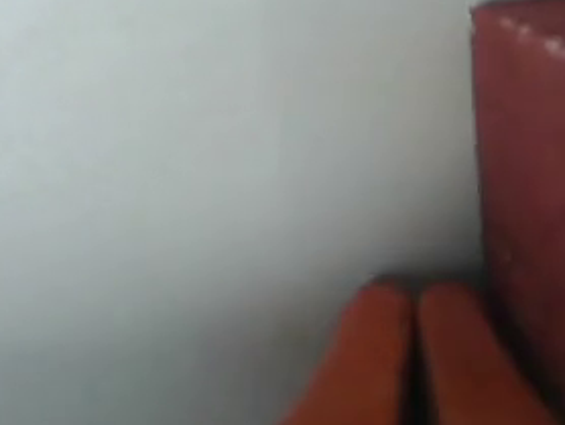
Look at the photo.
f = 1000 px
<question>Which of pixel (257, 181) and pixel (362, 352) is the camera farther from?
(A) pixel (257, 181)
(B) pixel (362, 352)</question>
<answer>(A) pixel (257, 181)</answer>
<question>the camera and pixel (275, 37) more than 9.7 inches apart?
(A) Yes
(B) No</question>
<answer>(B) No</answer>
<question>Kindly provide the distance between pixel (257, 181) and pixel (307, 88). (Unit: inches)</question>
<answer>0.5 inches.</answer>
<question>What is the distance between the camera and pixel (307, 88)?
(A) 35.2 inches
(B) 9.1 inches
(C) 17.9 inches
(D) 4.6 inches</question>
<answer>(D) 4.6 inches</answer>
